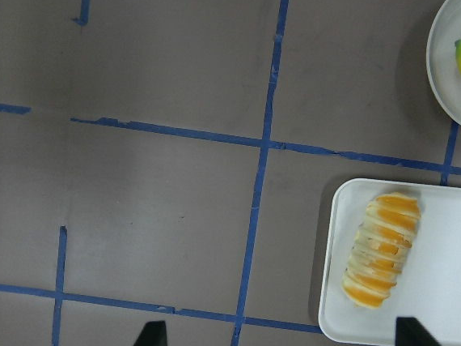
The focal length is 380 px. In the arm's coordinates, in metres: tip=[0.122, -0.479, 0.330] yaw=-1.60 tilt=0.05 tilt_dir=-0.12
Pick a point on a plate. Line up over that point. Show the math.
Plate: at (453, 280)
Going straight down, the gripper lands at: (259, 220)
Gap right in the picture ≈ 0.260 m
Gap up in the picture ≈ -0.087 m
Picture right, in the arm's axes = (cos(yaw), sin(yaw)) = (cos(-1.60), sin(-1.60)) = (-0.029, -1.000)
Picture up, in the arm's axes = (-sin(yaw), cos(yaw)) = (1.000, -0.029)
Move = gap right × picture right + gap up × picture up = 0.260 × (-0.029, -1.000) + (-0.087) × (1.000, -0.029) = (-0.095, -0.257) m
Goal = tip + move = (0.122, -0.479) + (-0.095, -0.257) = (0.027, -0.736) m
Distance to move = √((-0.095)² + (-0.257)²) = 0.274 m
Lined up before the move (within 0.02 m)? 0.274 ≥ 0.02, so no
